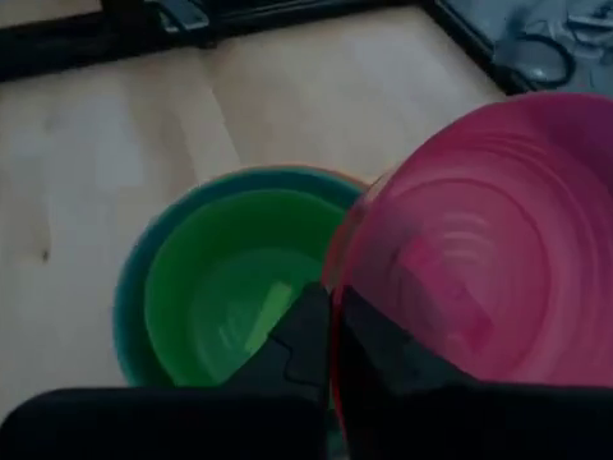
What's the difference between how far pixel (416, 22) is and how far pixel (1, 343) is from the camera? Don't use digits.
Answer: Twenty-six centimetres
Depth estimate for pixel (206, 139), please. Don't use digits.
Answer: Forty centimetres
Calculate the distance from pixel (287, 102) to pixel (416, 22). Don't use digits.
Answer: Twenty-three centimetres
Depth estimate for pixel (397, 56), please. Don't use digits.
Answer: Fifty centimetres
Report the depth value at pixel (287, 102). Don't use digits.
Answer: Forty-four centimetres
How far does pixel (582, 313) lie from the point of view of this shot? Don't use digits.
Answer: Fifteen centimetres
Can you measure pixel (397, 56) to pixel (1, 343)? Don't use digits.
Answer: Forty-eight centimetres
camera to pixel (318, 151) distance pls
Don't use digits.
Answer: Forty centimetres
